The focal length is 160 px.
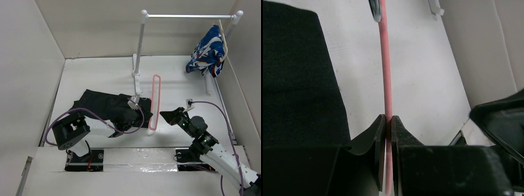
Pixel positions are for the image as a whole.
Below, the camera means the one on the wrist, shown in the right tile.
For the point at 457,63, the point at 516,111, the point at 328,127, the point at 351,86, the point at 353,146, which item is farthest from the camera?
the point at 457,63

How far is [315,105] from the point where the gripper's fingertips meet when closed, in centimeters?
8.4

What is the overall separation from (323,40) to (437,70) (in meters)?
0.327

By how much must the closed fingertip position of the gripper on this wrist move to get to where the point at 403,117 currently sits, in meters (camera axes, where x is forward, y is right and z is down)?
(0.157, 0.024, 0.016)

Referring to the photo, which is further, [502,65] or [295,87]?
[502,65]

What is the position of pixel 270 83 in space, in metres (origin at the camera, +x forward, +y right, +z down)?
(0.139, -0.109, -0.014)

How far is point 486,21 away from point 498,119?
50.4 centimetres

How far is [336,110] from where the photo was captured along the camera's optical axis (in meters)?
0.192

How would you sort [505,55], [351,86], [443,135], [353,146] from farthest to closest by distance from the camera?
[505,55], [443,135], [351,86], [353,146]

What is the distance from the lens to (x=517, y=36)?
0.474 metres

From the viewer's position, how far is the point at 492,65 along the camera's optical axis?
21.12 inches

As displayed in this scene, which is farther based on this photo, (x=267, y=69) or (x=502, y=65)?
(x=502, y=65)

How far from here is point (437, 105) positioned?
1.337 ft

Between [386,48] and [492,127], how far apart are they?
0.114 meters

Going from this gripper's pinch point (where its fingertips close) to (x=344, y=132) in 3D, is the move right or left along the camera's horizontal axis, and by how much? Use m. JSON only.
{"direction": "left", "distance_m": 0.056}

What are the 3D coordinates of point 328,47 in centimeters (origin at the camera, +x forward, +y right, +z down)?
(22.1, -9.2, -7.3)

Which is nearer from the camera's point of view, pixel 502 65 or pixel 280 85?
pixel 280 85

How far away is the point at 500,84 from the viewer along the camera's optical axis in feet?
1.767

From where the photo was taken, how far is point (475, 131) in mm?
538

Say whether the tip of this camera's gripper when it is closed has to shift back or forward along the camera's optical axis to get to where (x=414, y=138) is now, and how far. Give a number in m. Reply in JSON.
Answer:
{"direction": "back", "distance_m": 0.061}

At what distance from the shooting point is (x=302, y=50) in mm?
167

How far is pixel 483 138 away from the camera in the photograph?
1.884ft

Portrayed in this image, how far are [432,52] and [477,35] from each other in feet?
0.721

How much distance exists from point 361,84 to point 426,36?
0.906 ft

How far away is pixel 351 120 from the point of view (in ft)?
0.738

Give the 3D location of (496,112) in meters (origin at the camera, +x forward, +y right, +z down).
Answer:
(0.145, 0.094, 0.011)

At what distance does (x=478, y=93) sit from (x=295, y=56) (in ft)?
1.956
